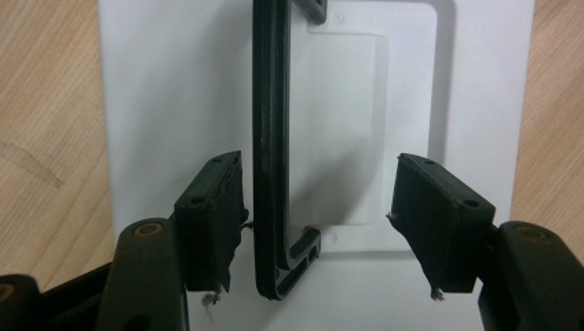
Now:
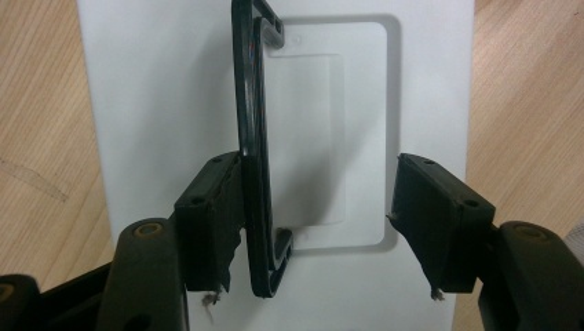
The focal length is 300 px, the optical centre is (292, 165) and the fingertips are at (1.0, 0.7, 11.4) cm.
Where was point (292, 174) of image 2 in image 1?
[320, 168]
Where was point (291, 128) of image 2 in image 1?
[325, 116]
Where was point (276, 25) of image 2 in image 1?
out of view
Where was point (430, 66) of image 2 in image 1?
[484, 55]
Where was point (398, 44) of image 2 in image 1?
[451, 28]
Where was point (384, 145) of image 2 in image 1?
[427, 140]
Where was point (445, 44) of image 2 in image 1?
[502, 31]
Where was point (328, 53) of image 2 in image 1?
[373, 33]
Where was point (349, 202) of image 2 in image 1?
[385, 200]
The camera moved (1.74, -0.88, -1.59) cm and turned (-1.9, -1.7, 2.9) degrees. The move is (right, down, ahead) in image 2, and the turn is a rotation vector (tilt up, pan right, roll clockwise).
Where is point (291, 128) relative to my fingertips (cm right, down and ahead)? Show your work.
In image 1: (325, 116)
Lens distortion: small
Corrected for the turn = (325, 116) rotated by (1.9, 1.7, -2.9) degrees = (331, 104)
Disparity in x = 331 - 291 = 40 px
Pixels from centre = 331 - 292 = 39 px
Depth = (focal length * move right - pixels from centre * move ahead) / disparity = (300 * 1.74 - 39 * (-1.59)) / 40 = (522 - (-62.01)) / 40 = 584.01 / 40 = 14.6 cm
Right of the camera = (x - centre x) * depth / focal length = (291 - 292) * 14.6 / 300 = 0.0 cm
Down from the camera = (y - centre y) * depth / focal length = (128 - 165) * 14.6 / 300 = -1.8 cm
From the fingertips = (right, down, depth) - fingertips = (0.0, -1.8, 14.6) - (1.0, 0.7, 11.4) = (-1.0, -2.5, 3.2) cm
Between the fingers? no
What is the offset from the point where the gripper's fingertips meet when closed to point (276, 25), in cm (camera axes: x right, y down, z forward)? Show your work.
In image 1: out of view, so can't triangulate
Depth ≈ 11.0 cm
Right of the camera = (x - centre x) * depth / focal length = (276 - 292) * 11.0 / 300 = -0.6 cm
Down from the camera = (y - centre y) * depth / focal length = (25 - 165) * 11.0 / 300 = -5.1 cm
From the fingertips = (right, down, depth) - fingertips = (-0.6, -5.1, 11.0) - (1.0, 0.7, 11.4) = (-1.6, -5.8, -0.4) cm
Between the fingers? no
